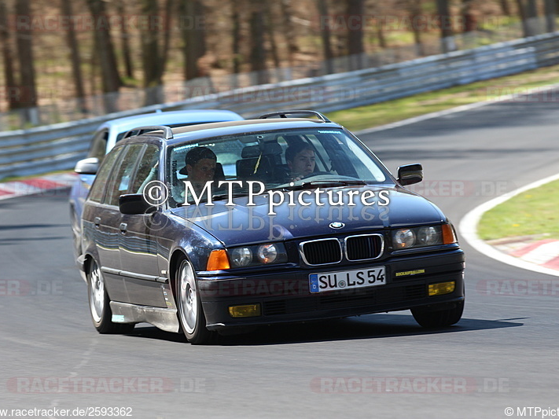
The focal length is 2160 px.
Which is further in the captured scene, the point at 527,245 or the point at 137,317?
the point at 527,245

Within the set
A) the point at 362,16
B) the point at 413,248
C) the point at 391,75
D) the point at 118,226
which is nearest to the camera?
the point at 413,248

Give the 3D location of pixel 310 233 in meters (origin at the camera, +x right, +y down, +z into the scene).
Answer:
(0.19, 0.15, 13.36)

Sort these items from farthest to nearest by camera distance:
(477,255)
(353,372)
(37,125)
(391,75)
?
1. (391,75)
2. (37,125)
3. (477,255)
4. (353,372)

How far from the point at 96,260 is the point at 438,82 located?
4168cm

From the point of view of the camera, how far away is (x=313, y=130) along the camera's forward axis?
636 inches

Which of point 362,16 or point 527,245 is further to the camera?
point 362,16

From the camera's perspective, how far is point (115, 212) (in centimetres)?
1681

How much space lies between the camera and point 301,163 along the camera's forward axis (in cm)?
1546

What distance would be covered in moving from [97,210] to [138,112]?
32.4 meters

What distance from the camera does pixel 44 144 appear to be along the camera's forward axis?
46.8m

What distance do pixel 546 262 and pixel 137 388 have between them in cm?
938

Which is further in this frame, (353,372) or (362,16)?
(362,16)

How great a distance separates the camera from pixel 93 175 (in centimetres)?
2463

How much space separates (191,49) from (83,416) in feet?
199

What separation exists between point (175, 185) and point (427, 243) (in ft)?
7.29

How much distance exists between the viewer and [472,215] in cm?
2709

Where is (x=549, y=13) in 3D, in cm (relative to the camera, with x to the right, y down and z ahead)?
(891, -647, 7136)

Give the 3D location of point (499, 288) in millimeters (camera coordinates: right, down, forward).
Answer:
(1862, 672, 18260)

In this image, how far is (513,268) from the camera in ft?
66.2

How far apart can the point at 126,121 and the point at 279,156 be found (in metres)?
10.6

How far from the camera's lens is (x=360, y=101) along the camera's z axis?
56.2 meters

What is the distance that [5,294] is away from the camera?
21954 millimetres
